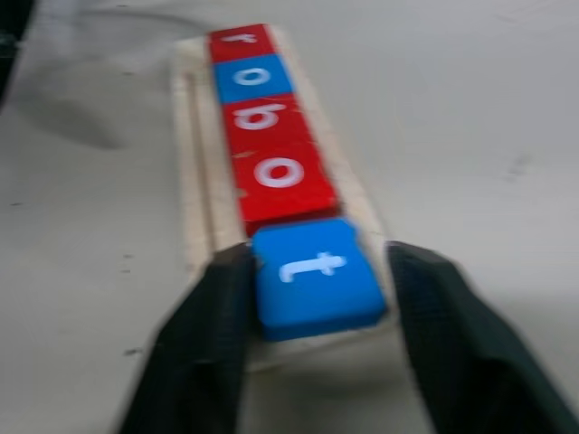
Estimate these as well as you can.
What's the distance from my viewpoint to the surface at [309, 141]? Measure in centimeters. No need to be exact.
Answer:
12
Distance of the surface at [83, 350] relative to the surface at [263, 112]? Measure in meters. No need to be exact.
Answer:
0.10
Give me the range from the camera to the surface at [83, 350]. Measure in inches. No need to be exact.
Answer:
4
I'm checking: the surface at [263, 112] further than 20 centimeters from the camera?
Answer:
no
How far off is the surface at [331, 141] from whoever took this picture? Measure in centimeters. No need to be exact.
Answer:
13
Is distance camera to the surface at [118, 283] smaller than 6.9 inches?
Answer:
yes
